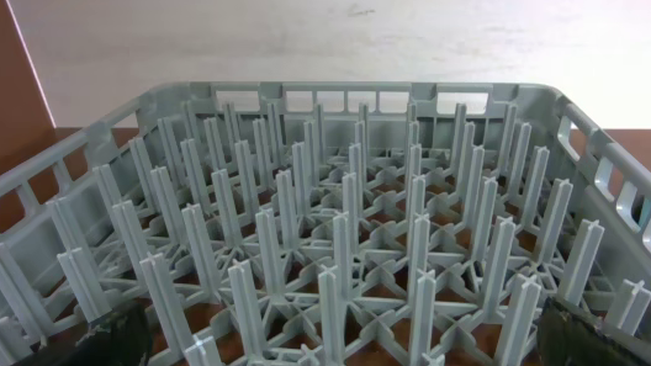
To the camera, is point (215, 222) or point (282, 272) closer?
point (282, 272)

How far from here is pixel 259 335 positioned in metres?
0.257

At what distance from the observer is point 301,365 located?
0.183 meters

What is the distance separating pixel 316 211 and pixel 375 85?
0.592 ft

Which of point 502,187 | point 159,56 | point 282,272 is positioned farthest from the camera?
point 159,56

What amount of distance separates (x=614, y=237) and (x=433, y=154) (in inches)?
8.84

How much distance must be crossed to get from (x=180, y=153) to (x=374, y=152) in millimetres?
245

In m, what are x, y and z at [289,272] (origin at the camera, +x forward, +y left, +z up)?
(0.336, 0.030, -0.075)

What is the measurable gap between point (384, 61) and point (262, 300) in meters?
0.394

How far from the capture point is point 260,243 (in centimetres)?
28.5

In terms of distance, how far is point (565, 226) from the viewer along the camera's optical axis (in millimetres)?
360

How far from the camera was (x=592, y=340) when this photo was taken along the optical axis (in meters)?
0.073

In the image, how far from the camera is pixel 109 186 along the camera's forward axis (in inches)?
16.19

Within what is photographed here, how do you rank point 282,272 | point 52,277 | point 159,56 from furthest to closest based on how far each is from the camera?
1. point 159,56
2. point 52,277
3. point 282,272

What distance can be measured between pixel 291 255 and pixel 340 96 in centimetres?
25.9

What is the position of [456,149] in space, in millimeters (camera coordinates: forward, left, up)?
(461, -154, 39)

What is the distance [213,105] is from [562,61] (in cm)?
48.0

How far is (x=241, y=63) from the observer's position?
1.954ft

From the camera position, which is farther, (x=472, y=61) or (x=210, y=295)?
(x=472, y=61)

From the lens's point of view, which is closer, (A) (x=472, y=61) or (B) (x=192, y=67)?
(A) (x=472, y=61)

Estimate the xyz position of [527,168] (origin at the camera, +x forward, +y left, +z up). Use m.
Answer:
(0.443, -0.230, 0.017)

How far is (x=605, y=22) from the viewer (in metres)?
0.503

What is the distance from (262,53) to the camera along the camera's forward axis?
0.584 m
